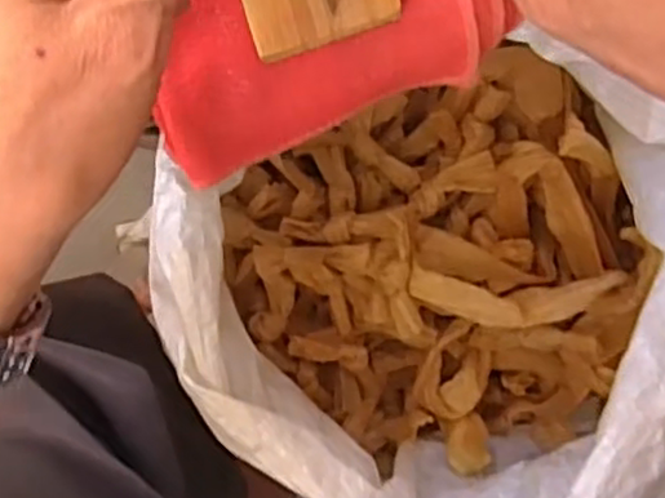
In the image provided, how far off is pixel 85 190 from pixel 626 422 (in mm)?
297

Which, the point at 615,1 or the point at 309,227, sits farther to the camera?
the point at 309,227

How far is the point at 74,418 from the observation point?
40.9cm

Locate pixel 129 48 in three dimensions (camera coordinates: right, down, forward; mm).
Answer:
(-54, -53, 221)

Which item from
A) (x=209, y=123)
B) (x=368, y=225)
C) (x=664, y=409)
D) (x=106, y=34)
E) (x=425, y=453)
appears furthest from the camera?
(x=425, y=453)

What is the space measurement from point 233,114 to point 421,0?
9.2cm

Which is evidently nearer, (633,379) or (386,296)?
(633,379)

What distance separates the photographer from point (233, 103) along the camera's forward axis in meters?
0.356

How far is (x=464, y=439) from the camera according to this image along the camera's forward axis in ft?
1.807

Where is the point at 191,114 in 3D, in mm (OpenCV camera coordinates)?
(-59, -56, 353)

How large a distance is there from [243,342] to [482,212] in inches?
7.01

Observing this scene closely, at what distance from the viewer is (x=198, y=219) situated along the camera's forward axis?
41.7cm

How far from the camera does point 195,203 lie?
416 millimetres

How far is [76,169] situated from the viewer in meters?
0.220

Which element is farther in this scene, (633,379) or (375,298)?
(375,298)

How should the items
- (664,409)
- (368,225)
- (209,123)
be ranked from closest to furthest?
(209,123) → (664,409) → (368,225)

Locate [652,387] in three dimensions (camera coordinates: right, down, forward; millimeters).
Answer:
(150, 64, 419)

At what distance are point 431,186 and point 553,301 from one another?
10.1 cm

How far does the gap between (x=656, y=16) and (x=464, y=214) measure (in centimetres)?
33.1

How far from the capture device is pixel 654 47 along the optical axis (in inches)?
8.96

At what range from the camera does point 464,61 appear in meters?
0.366

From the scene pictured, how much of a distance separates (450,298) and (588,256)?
97 mm

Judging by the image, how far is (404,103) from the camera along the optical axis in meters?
0.558
